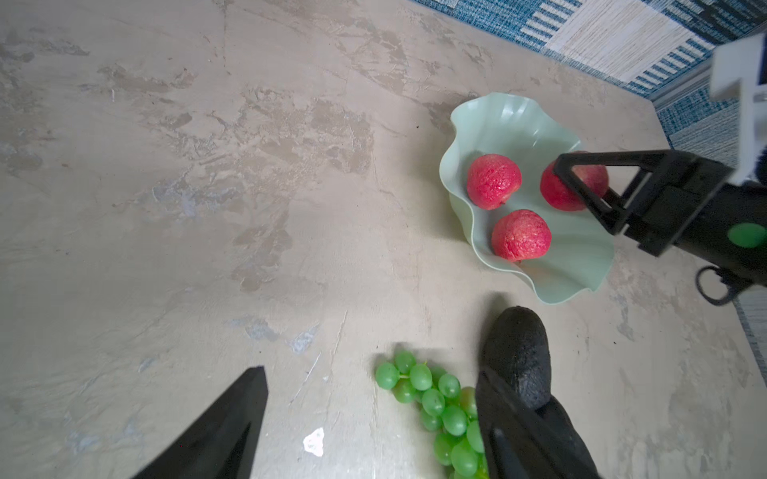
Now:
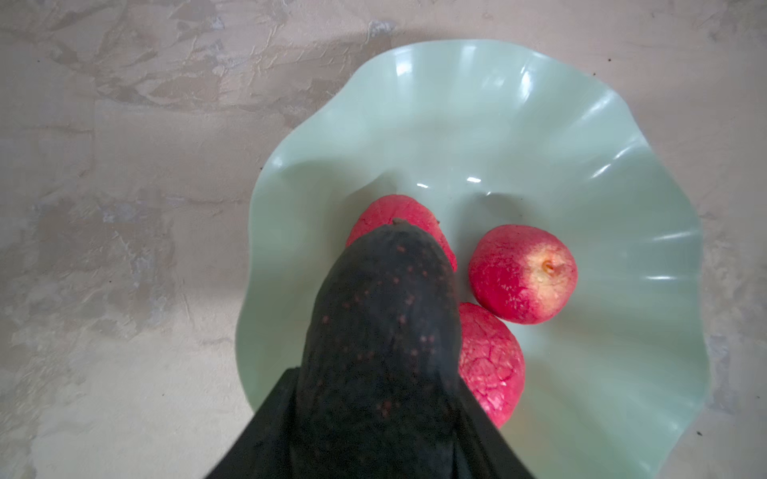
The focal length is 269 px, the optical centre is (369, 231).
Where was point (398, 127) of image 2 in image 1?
[491, 125]
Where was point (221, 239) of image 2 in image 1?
[392, 149]
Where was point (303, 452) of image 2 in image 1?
on the gripper
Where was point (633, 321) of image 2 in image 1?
[583, 240]
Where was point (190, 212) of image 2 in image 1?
[380, 132]
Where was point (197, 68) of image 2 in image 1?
[392, 76]
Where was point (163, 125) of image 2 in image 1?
[374, 91]
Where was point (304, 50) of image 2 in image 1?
[438, 89]
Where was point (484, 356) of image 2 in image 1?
[525, 220]
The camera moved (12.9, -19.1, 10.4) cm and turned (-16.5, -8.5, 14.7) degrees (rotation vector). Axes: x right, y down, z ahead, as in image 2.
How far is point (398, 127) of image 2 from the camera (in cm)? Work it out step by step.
In image 1: (491, 125)
Lens distortion: small
Without the rotation = (491, 125) rotated by (16.5, 8.5, -14.7) degrees = (522, -39)
Shift in y = -39 - 127 = -166 px
Pixels from centre = -39 - 231 = -270 px
Depth = (focal length · move down - pixels from centre · move ahead) / shift = (269 · (-19.1) - (-270) · 10.4) / (-166) = (-5137.9 - (-2808)) / (-166) = -2329.9 / (-166) = 14.0 cm
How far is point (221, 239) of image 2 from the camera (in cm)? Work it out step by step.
In image 1: (392, 149)
Lens distortion: small
Without the rotation = (392, 149) rotated by (16.5, 8.5, -14.7) degrees = (403, 42)
Shift in y = 42 - 239 = -197 px
Pixels from centre = 42 - 231 = -189 px
Depth = (focal length · move down - pixels from centre · move ahead) / shift = (269 · (-19.1) - (-189) · 10.4) / (-197) = (-5137.9 - (-1965.6)) / (-197) = -3172.3 / (-197) = 16.1 cm
